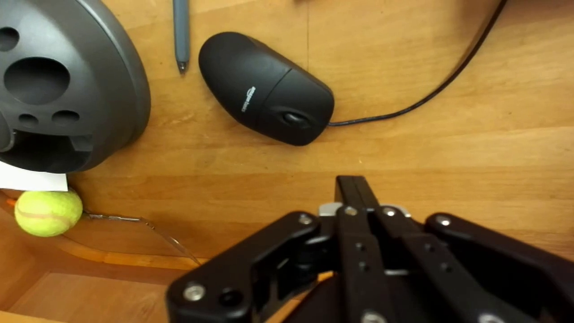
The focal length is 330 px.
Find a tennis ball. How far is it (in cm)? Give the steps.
Location: (49, 213)
Edge pixels: (48, 192), (48, 237)
Size in the image = 237 - 192 = 45 px
True size: about 5.3 cm
Distance = focal length * true size / size in the image = 330 * 5.3 / 45 = 38.9 cm
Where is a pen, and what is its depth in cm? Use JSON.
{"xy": [181, 33], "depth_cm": 23.8}
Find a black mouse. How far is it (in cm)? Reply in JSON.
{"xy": [267, 87], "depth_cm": 22.2}
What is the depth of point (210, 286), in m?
0.087
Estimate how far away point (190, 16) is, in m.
0.237
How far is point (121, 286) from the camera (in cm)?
48.1
